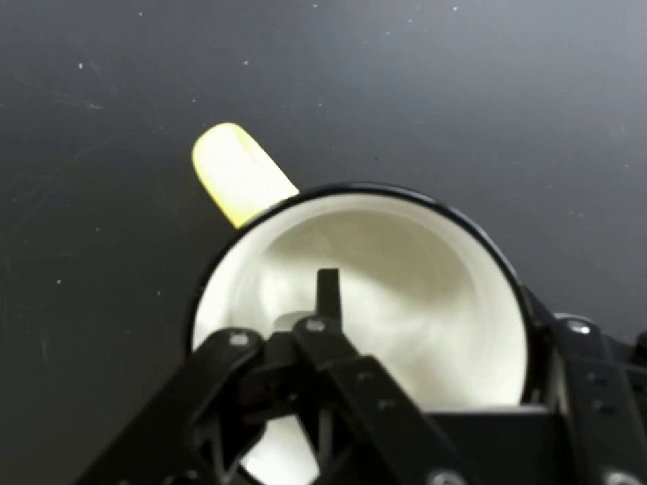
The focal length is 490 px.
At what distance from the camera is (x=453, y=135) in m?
0.208

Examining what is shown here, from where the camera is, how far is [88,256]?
8.73 inches

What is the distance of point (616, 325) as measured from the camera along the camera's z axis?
22.0 cm

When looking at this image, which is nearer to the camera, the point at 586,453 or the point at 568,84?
the point at 586,453

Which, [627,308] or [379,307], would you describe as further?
[627,308]

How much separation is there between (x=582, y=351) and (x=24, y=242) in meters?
0.222

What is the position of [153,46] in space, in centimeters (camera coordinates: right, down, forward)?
(-7.0, -8.1, 20.6)

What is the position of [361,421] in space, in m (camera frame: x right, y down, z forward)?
(0.006, 0.031, 0.084)

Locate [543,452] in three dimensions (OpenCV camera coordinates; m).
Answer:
(0.038, 0.036, 0.085)

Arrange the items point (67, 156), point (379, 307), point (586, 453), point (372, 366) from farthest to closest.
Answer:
1. point (67, 156)
2. point (379, 307)
3. point (372, 366)
4. point (586, 453)

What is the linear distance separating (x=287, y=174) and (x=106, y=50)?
90mm

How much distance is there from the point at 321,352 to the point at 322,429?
0.016 m

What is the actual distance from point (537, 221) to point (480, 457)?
152 mm

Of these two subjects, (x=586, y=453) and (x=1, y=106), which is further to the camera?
(x=1, y=106)

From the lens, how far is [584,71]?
0.202m

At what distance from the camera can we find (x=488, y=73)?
203 mm

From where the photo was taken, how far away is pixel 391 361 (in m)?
0.185

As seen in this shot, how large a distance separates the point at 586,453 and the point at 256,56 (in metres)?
0.183

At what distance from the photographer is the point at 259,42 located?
0.670 ft

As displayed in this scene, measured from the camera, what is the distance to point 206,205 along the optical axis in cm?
21.7

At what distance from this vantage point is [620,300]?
8.57 inches

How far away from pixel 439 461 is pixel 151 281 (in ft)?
0.585

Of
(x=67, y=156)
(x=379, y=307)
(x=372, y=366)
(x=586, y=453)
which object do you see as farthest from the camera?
(x=67, y=156)
